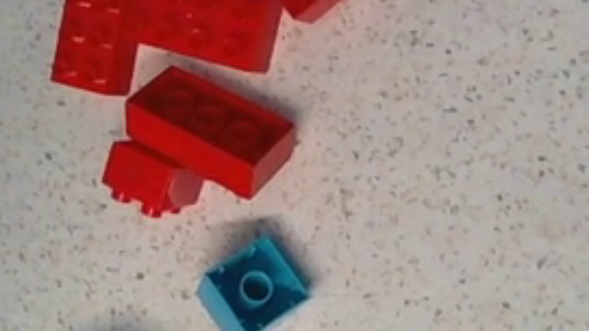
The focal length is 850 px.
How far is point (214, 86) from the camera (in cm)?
36.0
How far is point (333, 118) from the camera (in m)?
0.350
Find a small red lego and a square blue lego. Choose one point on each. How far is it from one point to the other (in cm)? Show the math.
Small red lego: at (140, 177), depth ≈ 35.2 cm
Square blue lego: at (255, 288), depth ≈ 34.9 cm
Gap in the image plane ≈ 6.6 cm
Depth gap = 35.2 − 34.9 = 0.3 cm
Total distance = √(gap in the image plane² + depth gap²) = √(6.6² + 0.3²) = 6.6 cm
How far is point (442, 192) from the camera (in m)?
0.330
